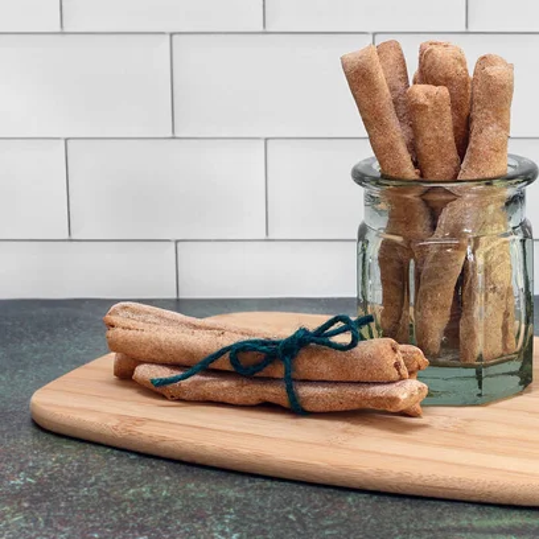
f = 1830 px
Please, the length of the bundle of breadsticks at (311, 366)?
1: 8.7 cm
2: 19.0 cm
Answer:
2: 19.0 cm
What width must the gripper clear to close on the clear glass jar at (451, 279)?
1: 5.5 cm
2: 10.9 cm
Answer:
2: 10.9 cm
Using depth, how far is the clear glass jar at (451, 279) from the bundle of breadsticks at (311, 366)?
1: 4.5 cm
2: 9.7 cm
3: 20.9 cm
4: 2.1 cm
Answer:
2: 9.7 cm
